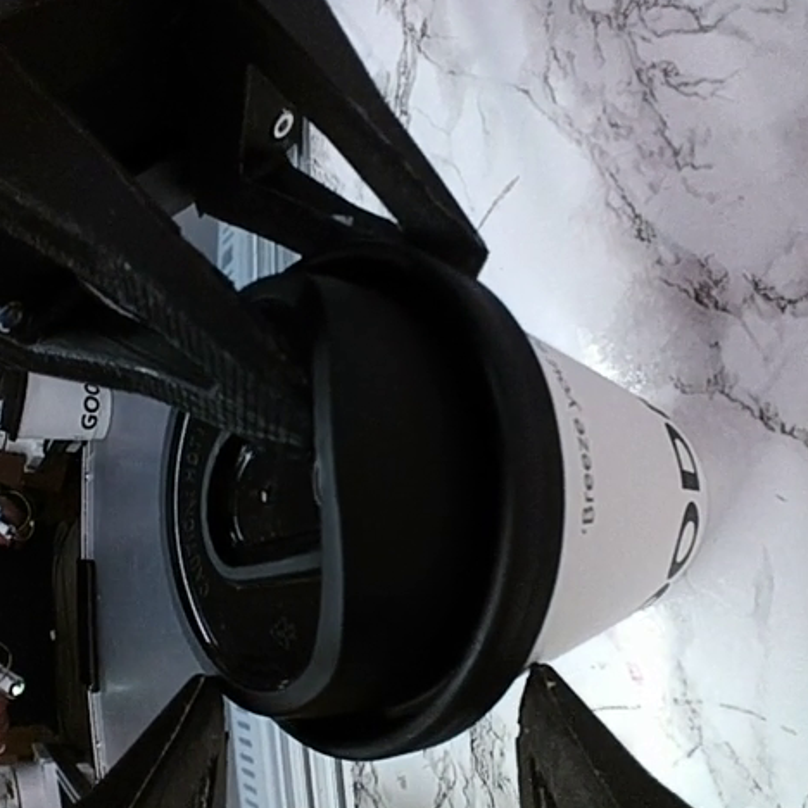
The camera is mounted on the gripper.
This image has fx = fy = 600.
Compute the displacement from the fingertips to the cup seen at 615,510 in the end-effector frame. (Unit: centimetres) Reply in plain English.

It needs 3.9 centimetres to the right, 3.3 centimetres up and 1.1 centimetres forward.

